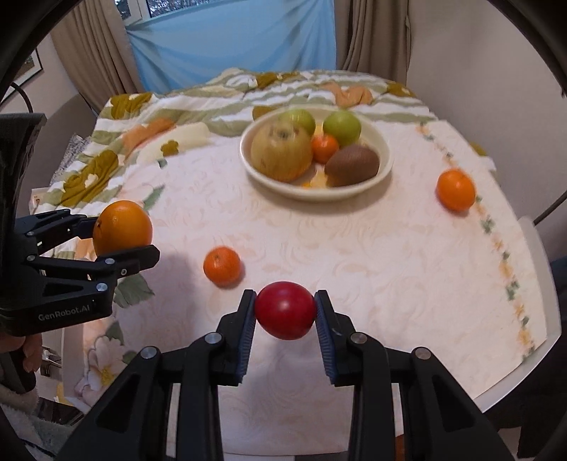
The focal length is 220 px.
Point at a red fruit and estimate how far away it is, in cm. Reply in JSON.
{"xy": [284, 307], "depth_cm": 10.1}
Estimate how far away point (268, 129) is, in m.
0.216
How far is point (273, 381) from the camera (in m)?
0.157
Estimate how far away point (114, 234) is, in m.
0.124
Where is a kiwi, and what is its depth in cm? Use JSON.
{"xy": [355, 164], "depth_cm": 20.9}
